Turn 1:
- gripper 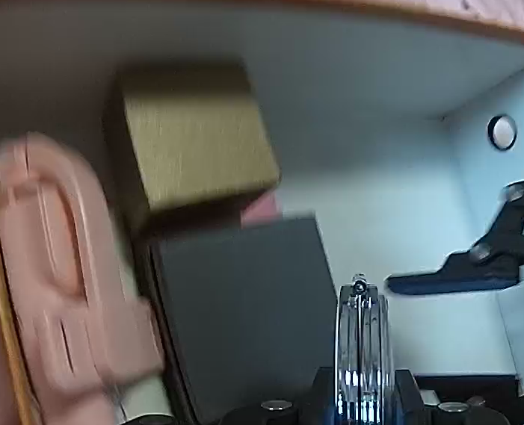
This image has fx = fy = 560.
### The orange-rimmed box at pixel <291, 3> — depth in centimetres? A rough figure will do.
20 cm.

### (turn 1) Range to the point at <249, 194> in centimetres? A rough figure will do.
23 cm.

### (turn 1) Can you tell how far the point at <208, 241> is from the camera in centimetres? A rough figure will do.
22 cm.

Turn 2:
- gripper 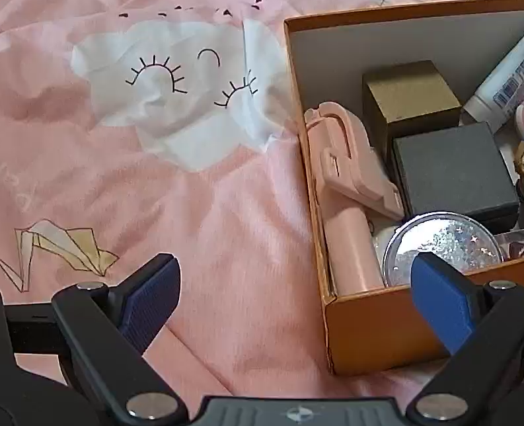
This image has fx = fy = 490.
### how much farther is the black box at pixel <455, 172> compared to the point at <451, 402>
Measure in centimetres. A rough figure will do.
24 cm.

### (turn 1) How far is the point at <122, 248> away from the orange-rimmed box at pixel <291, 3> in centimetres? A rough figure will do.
12 cm.

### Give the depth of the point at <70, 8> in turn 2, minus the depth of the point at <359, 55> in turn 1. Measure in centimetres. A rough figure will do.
28 cm.

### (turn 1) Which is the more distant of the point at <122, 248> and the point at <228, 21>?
The point at <122, 248>.

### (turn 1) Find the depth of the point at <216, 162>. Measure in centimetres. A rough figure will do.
22 cm.

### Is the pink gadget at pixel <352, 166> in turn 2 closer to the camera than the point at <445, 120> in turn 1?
Yes.

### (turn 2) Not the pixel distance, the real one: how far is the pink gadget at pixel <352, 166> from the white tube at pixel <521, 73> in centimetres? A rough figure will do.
17 cm.

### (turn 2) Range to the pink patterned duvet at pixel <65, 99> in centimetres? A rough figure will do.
40 cm.

